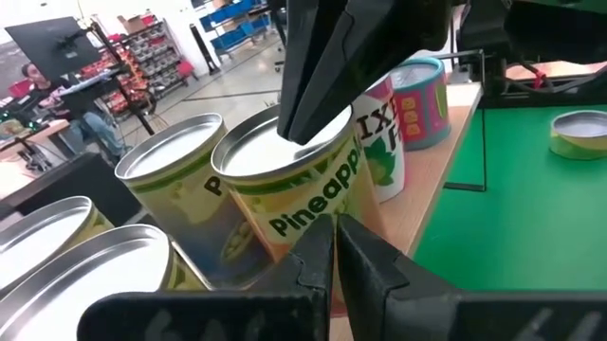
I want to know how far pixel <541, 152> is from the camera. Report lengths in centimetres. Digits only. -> 40.6
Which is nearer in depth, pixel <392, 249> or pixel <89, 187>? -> pixel <392, 249>
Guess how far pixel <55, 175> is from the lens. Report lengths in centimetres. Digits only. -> 205.6
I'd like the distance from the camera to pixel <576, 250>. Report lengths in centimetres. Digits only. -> 29.3
